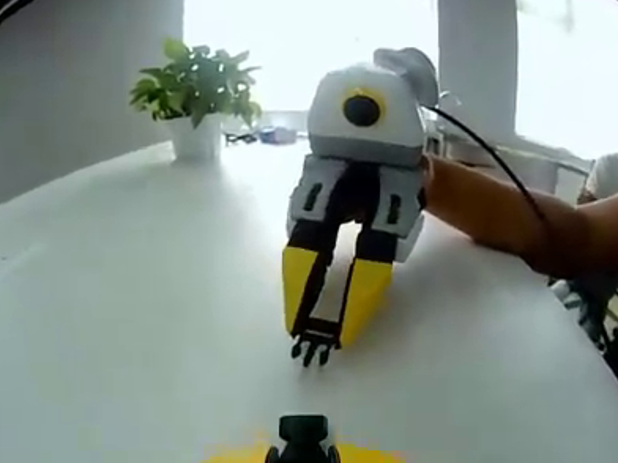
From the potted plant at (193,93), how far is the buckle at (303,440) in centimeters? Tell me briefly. roughly 84.4cm
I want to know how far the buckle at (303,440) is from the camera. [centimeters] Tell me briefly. About 11.3cm.
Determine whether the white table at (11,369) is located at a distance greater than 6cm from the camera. yes
